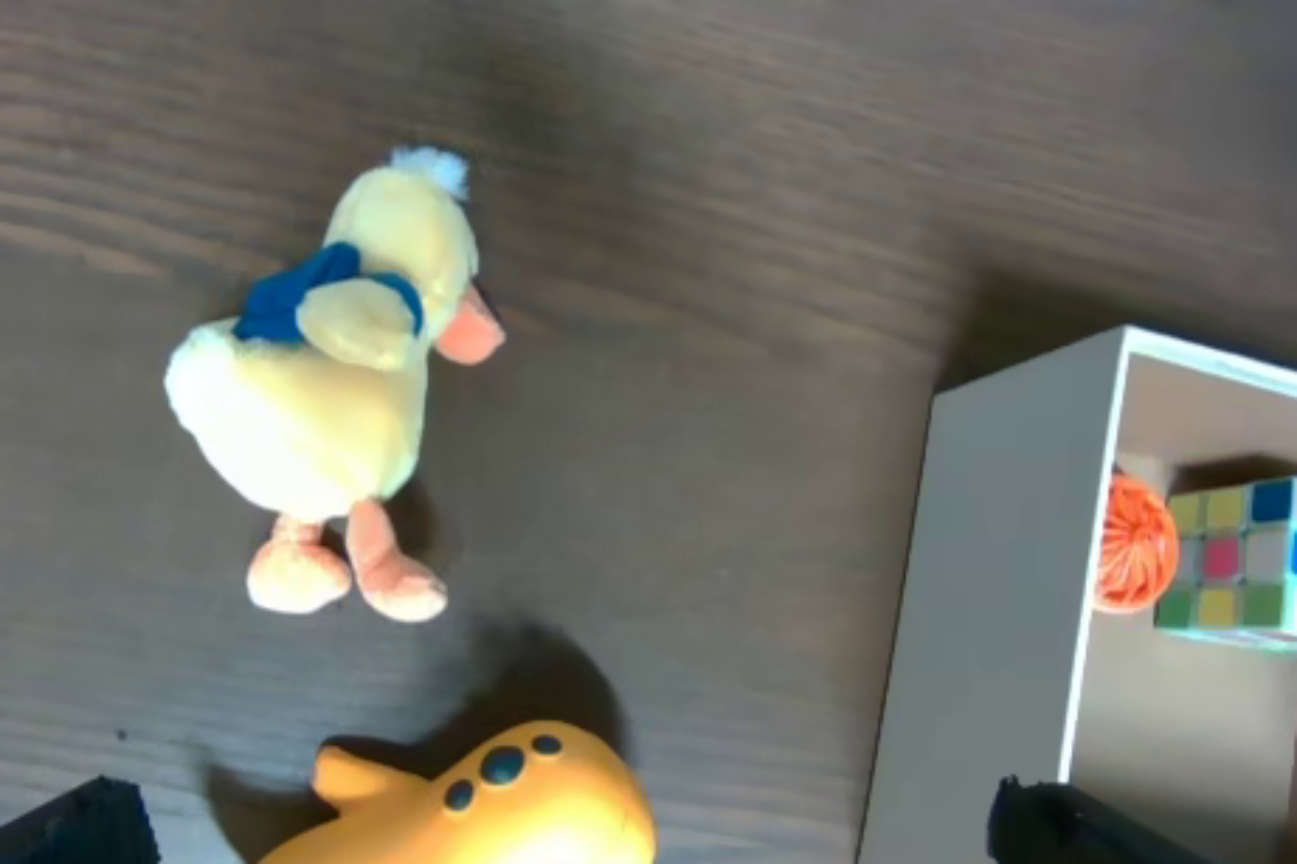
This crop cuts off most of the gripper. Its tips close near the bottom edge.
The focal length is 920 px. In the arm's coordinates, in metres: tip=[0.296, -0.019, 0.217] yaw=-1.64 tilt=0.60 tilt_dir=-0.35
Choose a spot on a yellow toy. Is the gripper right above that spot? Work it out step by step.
Yellow toy: pixel (496, 854)
Spot straight below the gripper: (443, 682)
Gap right in the picture ~ 0.012 m
Gap up in the picture ~ -0.044 m
Picture right, in the arm's axes = (cos(yaw), sin(yaw)) = (cos(-1.64), sin(-1.64)) = (-0.069, -0.998)
Picture up, in the arm's axes = (-sin(yaw), cos(yaw)) = (0.998, -0.069)
Move = gap right * picture right + gap up * picture up = 0.012 * (-0.069, -0.998) + (-0.044) * (0.998, -0.069) = (-0.045, -0.009) m
Goal = tip + move = (0.296, -0.019) + (-0.045, -0.009) = (0.251, -0.028) m
Distance to move = sqrt((-0.045)**2 + (-0.009)**2) = 0.046 m
Lined up (within 0.02 m)? 0.046 >= 0.02, so no
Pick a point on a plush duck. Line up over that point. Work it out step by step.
Plush duck: pixel (296, 378)
Spot straight below the gripper: (443, 682)
Gap right in the picture ~ -0.047 m
Gap up in the picture ~ 0.090 m
Picture right, in the arm's axes = (cos(yaw), sin(yaw)) = (cos(-1.64), sin(-1.64)) = (-0.069, -0.998)
Picture up, in the arm's axes = (-sin(yaw), cos(yaw)) = (0.998, -0.069)
Move = gap right * picture right + gap up * picture up = -0.047 * (-0.069, -0.998) + 0.090 * (0.998, -0.069) = (0.093, 0.041) m
Goal = tip + move = (0.296, -0.019) + (0.093, 0.041) = (0.389, 0.022) m
Distance to move = sqrt(0.093**2 + 0.041**2) = 0.102 m
Already lined up (within 0.02 m)? 0.102 >= 0.02, so no
